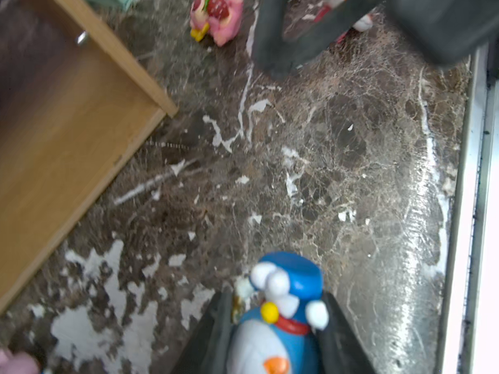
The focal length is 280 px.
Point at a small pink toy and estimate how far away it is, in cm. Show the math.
Location: (216, 12)
Edge pixels: (191, 10), (240, 22)
Size in pixels = √((240 − 191)² + (22 − 10)²) = 50 px
Actual size ≈ 5.1 cm
Distance = focal length × actual size / size in pixels = 280 × 5.1 / 50 = 28.6 cm
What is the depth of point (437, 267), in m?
0.21
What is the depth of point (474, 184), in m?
0.23
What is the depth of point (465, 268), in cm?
21.3
